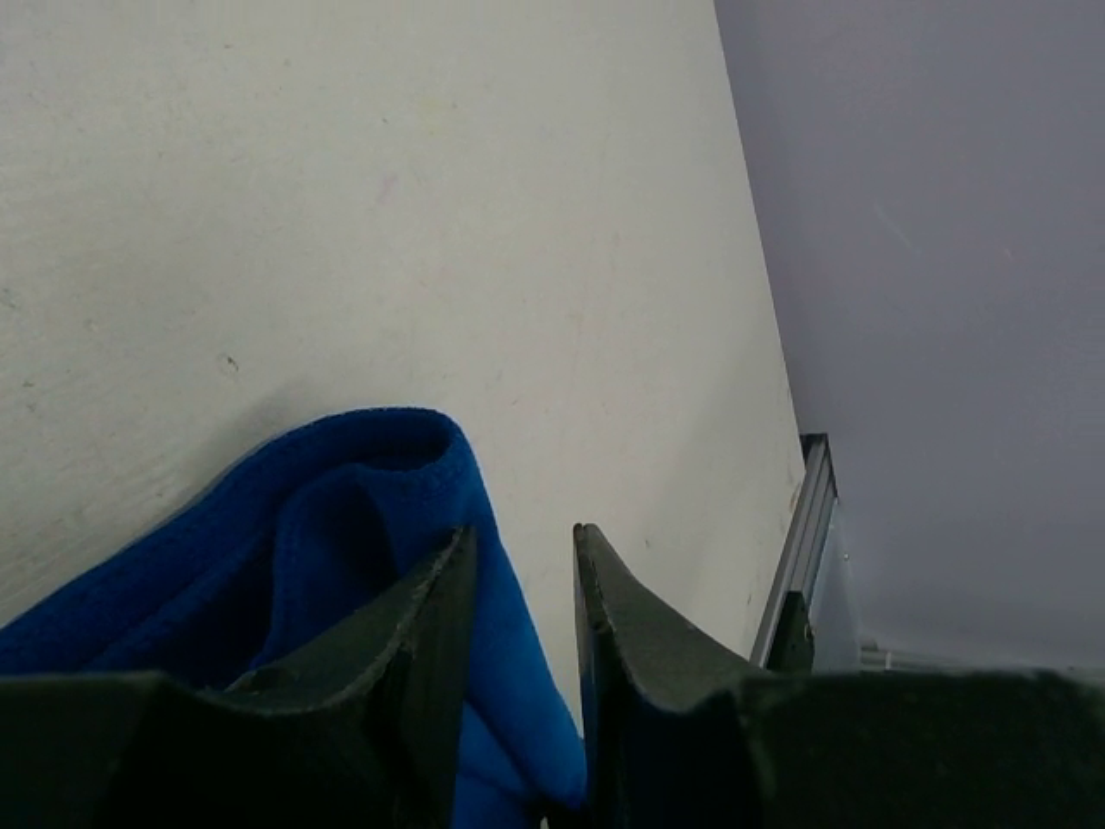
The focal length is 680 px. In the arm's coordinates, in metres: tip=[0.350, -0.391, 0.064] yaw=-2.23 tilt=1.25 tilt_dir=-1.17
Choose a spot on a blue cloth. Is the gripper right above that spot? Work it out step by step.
Blue cloth: pixel (332, 510)
Where the gripper would land: (359, 526)
Gap right in the picture: about -0.024 m
Gap up in the picture: about 0.004 m
Picture right, in the arm's axes = (cos(yaw), sin(yaw)) = (cos(-2.23), sin(-2.23)) = (-0.612, -0.790)
Picture up, in the arm's axes = (-sin(yaw), cos(yaw)) = (0.790, -0.612)
Move = gap right * picture right + gap up * picture up = -0.024 * (-0.612, -0.790) + 0.004 * (0.790, -0.612) = (0.018, 0.017) m
Goal = tip + move = (0.350, -0.391) + (0.018, 0.017) = (0.368, -0.374) m
Distance to move = sqrt(0.018^2 + 0.017^2) = 0.025 m
Lined up (within 0.02 m)? 0.025 >= 0.02, so no
